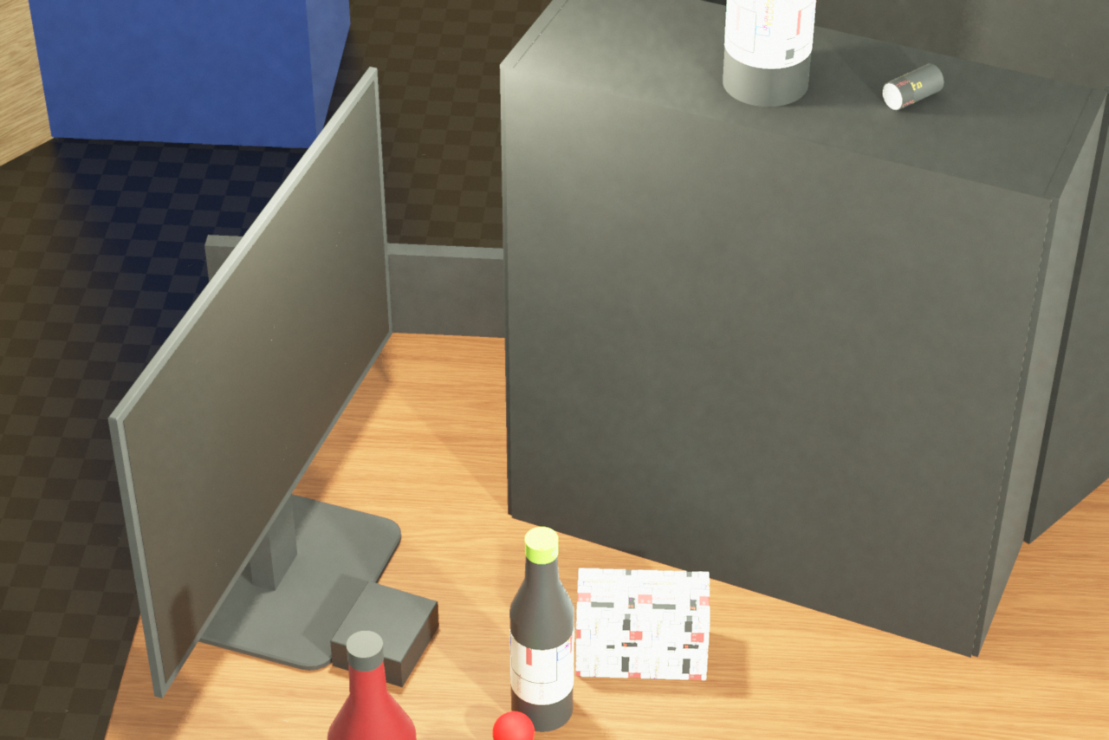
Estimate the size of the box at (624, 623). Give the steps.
Real size ~ 12.6 cm
Opposite edges: (577, 622), (709, 626)
Size in the image = sqrt((709 - 577)**2 + (626 - 622)**2) = 132 px
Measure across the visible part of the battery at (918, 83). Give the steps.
Real size ~ 5.6 cm
Opposite edges: (884, 100), (941, 73)
Size in the image = sqrt((941 - 884)**2 + (100 - 73)**2) = 63 px
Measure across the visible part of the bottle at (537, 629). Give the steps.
Real size ~ 5.9 cm
Opposite edges: (509, 629), (573, 629)
Size in the image = 573 - 509 = 64 px
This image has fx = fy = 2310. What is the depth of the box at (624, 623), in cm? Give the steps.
Distance = focal length * real size / size in the image = 2310 * 12.6 / 132 = 220.5 cm
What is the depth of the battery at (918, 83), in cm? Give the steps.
Distance = focal length * real size / size in the image = 2310 * 5.6 / 63 = 205.3 cm
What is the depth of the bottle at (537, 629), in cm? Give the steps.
Distance = focal length * real size / size in the image = 2310 * 5.9 / 64 = 213.0 cm
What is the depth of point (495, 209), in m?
4.272
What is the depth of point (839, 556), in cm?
227.7
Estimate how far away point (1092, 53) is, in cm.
341.9
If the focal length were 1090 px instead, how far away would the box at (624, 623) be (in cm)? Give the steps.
Distance = focal length * real size / size in the image = 1090 * 12.6 / 132 = 104.0 cm
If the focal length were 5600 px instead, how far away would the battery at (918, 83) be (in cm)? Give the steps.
Distance = focal length * real size / size in the image = 5600 * 5.6 / 63 = 497.8 cm
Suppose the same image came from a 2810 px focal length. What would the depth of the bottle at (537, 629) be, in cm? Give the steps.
Distance = focal length * real size / size in the image = 2810 * 5.9 / 64 = 259.0 cm
